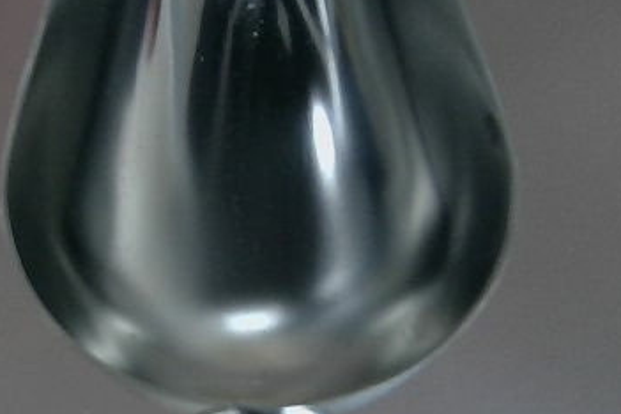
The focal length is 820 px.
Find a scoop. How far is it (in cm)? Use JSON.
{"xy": [257, 188], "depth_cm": 11.8}
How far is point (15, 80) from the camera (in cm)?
35.8
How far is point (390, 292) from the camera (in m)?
0.125
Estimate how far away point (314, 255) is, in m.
0.119
